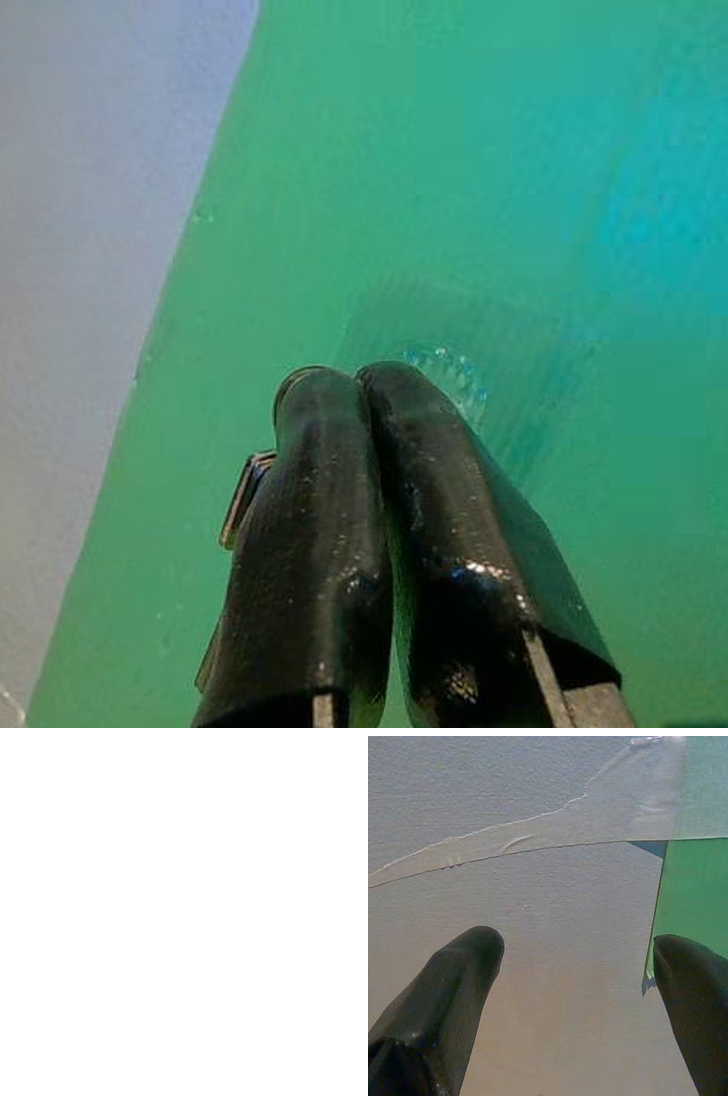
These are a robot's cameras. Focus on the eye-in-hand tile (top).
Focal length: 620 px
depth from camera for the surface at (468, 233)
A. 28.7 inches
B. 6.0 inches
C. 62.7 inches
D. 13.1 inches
B
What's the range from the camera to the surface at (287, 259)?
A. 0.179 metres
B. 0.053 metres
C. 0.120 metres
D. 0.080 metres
A
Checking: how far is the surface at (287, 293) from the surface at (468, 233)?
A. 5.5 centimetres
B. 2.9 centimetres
A
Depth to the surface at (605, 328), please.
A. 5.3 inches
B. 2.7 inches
A
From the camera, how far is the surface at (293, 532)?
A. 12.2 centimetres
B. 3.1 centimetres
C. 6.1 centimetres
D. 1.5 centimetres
C
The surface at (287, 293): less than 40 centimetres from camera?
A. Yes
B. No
A
